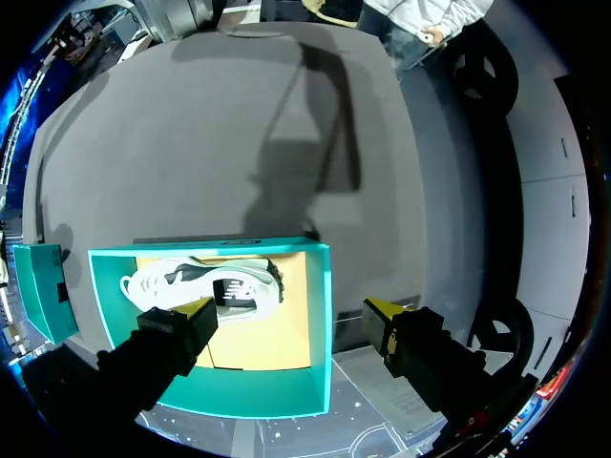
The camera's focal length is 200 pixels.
[request] From this vantage point, how far off is pixel (442, 217)? I need it in millimetres. Roughly is fine. Say it as you would aloud.
[reply] Four hundred eighteen millimetres.
[request] camera-to-pixel (405, 242) minus camera-to-pixel (250, 265)? I need it in millimetres. Roughly is fine. Say it as you would aloud.
[reply] Eighty-one millimetres.
[request] Which one is more distant from the lens: pixel (316, 111) or pixel (329, 292)?
[reply] Pixel (316, 111).
[request] Estimate the camera's range to pixel (392, 257). I need it in millimetres. Roughly is fine. Say it as you would aloud.
[reply] Three hundred ninety millimetres.
[request] Less than 380 millimetres between the lens and pixel (242, 277)? (Y/N)
[reply] Y.
